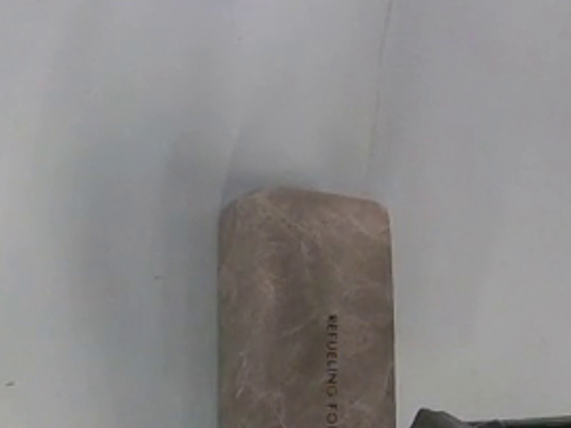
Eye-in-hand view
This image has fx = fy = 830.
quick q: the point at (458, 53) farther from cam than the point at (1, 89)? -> yes
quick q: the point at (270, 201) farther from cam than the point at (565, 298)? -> no
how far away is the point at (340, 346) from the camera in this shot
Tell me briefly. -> The range from the camera to the point at (340, 346) is 319 mm.
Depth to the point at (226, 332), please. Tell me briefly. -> The depth of the point at (226, 332) is 319 mm.
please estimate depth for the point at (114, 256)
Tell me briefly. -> The point at (114, 256) sits 306 mm from the camera.
